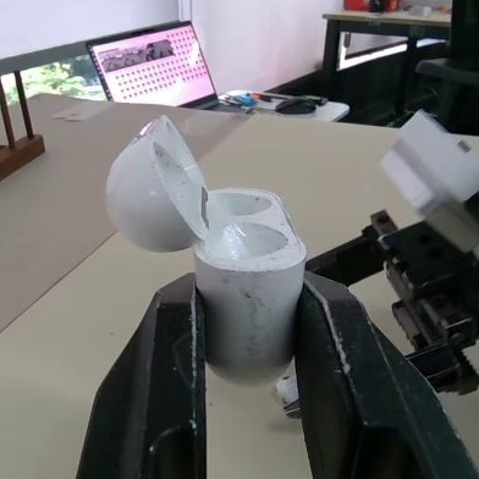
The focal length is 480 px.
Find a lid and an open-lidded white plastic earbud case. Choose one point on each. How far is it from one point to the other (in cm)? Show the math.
Lid: at (157, 192), depth ≈ 7.8 cm
Open-lidded white plastic earbud case: at (249, 252), depth ≈ 8.7 cm
Offset across the image ≈ 1.8 cm
Depth offset = 8.7 - 7.8 = 0.9 cm
Distance = sqrt(offset across the image^2 + depth offset^2) = sqrt(1.8^2 + 0.9^2) = 2.0 cm
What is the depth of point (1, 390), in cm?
25.1
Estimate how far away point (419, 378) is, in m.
0.07
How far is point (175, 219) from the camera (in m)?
0.08
